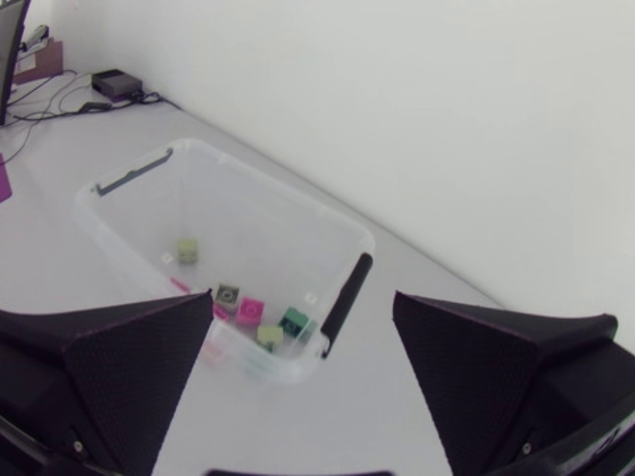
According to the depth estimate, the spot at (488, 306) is 559 millimeters from the camera.
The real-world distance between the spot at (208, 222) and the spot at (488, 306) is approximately 567 millimeters.
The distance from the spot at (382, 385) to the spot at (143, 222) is 389 millimeters.
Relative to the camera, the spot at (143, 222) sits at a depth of 344 millimeters.
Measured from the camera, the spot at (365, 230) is 319 millimeters away.
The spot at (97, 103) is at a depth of 684 millimeters.
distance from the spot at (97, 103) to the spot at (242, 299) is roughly 825 millimeters
